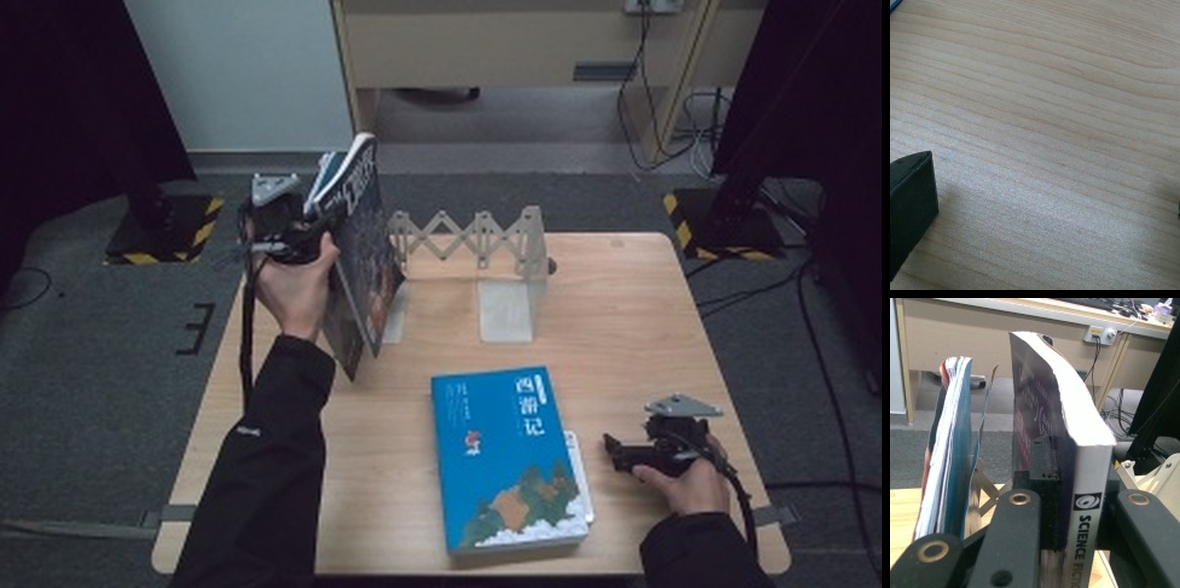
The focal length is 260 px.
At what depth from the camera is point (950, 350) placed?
132.7 cm

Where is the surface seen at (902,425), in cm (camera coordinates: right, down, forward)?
(-76.1, -10.1, 150.5)

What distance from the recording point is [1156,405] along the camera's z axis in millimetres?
1479

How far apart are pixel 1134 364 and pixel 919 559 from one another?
1.785 meters

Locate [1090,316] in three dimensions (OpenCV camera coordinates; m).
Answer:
(0.287, -0.659, 1.362)

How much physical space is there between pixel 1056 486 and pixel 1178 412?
1629 mm

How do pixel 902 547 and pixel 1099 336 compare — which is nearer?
pixel 902 547

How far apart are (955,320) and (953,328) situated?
0.043 metres

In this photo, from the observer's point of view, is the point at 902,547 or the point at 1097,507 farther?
the point at 902,547

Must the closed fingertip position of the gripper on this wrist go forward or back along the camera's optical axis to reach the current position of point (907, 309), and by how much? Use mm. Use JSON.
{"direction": "forward", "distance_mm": 1051}

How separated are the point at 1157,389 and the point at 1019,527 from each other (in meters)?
1.569

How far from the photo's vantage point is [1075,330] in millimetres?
1400

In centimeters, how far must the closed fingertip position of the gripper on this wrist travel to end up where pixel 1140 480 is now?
31.4

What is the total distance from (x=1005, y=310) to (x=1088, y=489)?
53.66 inches

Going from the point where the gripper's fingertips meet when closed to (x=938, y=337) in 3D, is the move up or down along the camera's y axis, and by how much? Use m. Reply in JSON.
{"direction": "up", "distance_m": 0.522}

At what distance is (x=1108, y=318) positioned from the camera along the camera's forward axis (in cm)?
140.4

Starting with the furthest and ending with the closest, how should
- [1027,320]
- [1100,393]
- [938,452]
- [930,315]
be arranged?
[1100,393] → [1027,320] → [930,315] → [938,452]

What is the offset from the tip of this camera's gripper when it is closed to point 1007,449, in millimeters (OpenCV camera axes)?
(-166, 31, 1398)

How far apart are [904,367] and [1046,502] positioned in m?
1.454

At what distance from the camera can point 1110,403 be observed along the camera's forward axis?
201.6 centimetres

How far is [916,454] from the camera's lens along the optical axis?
1350 millimetres

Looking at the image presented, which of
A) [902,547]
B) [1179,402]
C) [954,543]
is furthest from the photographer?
[1179,402]

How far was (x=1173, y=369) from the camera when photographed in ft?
4.451

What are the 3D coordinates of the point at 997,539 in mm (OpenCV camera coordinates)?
(-8, 21, 58)

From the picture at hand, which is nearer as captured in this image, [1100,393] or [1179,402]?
[1179,402]

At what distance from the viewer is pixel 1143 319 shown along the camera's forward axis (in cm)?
151.3

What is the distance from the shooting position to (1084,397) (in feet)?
0.253
